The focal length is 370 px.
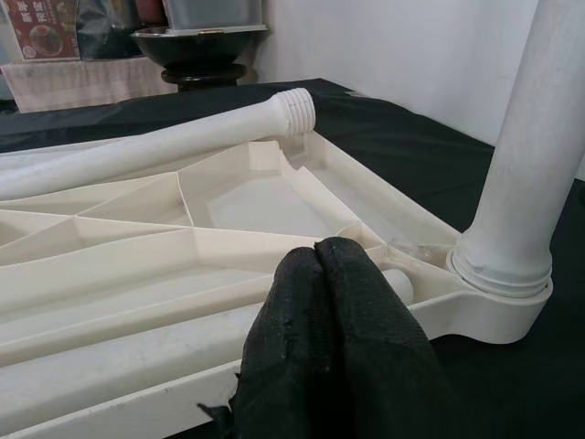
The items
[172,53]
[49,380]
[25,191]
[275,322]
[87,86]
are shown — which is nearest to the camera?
[275,322]

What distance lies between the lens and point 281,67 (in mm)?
957

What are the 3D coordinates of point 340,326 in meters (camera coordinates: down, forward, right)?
(0.020, 0.065, 0.008)

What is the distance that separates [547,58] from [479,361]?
0.508 ft

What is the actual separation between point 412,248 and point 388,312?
0.174 meters

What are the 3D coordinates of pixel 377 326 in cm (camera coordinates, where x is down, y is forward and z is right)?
(1.9, 6.3, 1.4)

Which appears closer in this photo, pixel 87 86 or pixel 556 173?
pixel 556 173

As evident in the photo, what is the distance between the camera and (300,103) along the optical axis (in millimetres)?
384

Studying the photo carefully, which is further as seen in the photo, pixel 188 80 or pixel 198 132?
pixel 188 80

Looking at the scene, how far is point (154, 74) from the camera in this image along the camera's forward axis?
116.5 centimetres

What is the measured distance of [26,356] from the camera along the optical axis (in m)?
0.175

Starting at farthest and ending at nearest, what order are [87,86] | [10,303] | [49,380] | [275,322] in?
1. [87,86]
2. [10,303]
3. [49,380]
4. [275,322]

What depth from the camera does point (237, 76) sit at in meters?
1.023

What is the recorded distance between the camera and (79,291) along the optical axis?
0.772ft

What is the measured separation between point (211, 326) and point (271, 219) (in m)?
0.153

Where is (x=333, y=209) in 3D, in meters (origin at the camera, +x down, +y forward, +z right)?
(-0.005, 0.308, 0.030)

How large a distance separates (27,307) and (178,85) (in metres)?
0.887

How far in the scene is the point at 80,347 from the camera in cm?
17.3

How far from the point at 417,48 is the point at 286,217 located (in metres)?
0.400

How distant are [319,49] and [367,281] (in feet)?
2.702

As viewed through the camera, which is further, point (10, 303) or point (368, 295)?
point (10, 303)

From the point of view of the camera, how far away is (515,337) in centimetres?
20.8

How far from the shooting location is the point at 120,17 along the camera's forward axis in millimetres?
1082
